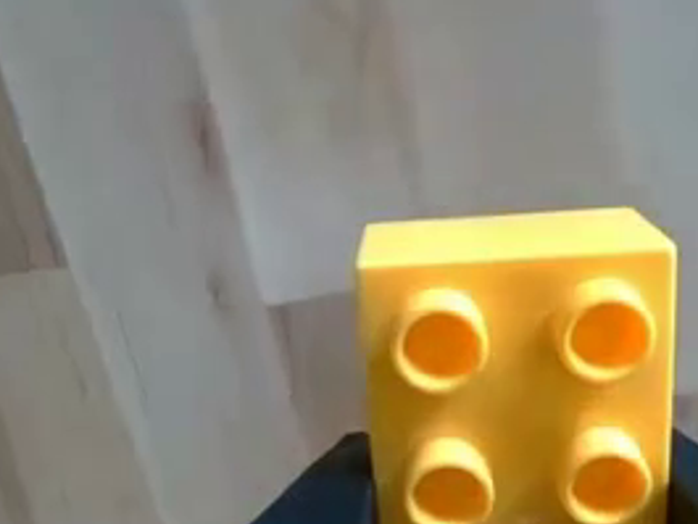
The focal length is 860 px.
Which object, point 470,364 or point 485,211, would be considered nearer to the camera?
point 470,364

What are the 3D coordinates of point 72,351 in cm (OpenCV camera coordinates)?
(-6.9, 2.3, 22.3)

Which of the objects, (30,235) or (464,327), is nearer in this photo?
(464,327)

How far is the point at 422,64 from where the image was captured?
19.5 cm

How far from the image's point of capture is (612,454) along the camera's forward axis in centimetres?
8.2

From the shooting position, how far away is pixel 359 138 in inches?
7.93

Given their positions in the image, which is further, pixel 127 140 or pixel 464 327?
pixel 127 140

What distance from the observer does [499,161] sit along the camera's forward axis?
202mm

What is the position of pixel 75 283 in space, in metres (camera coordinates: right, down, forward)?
(-0.067, 0.006, 0.217)

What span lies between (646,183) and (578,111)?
25 mm

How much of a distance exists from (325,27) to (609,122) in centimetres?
6.8

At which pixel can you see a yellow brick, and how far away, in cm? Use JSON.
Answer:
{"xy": [517, 517], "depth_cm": 8.8}

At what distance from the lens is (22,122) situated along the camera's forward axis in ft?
0.670

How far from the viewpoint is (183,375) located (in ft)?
0.734

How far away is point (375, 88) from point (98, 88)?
62 mm

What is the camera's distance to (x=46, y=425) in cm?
23.1

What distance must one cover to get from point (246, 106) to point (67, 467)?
0.111m

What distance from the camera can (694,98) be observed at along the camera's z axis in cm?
19.5
